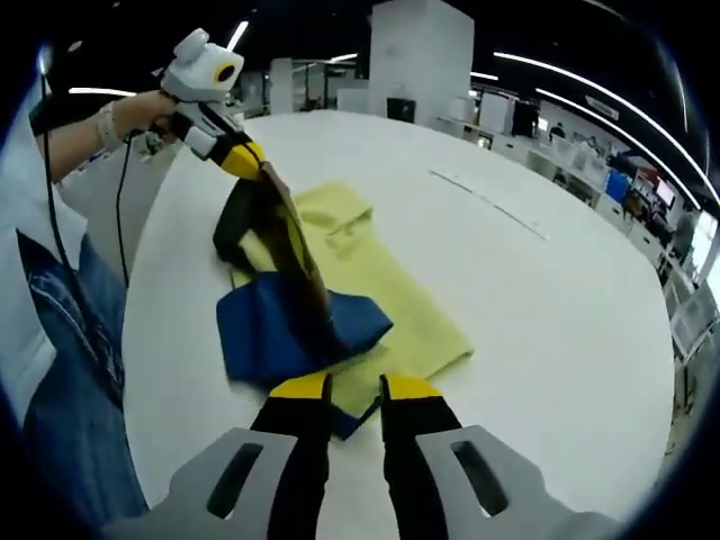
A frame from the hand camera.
whats closer to the camera the spot at 298,201 or the spot at 384,93
That would be the spot at 298,201.
how much deeper in the frame is the spot at 162,218 than the spot at 555,324
That's about 0.13 m.
Compare the spot at 345,209 with the spot at 177,218: which one is closer to the camera?
The spot at 345,209 is nearer the lens.
Find the distance between the spot at 362,181 and the camera.
0.40 m or so.
Please give distance of the spot at 555,324 from the spot at 345,209.
Close to 0.26 m.
how far is it the spot at 362,181 to the spot at 177,218
I get 0.33 m.
